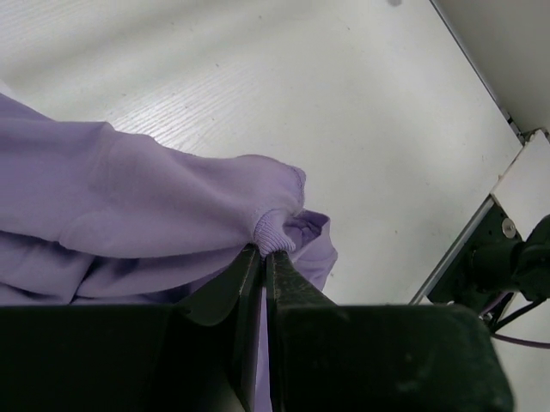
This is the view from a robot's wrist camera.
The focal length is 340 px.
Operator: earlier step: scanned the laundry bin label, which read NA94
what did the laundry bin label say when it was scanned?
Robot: NA94
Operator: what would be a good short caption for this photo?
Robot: gripper pinching purple fabric
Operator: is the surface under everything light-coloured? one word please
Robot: yes
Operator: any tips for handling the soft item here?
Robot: grip a folded edge and lift gently
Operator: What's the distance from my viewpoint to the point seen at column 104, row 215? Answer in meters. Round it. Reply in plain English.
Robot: Approximately 0.23 metres.
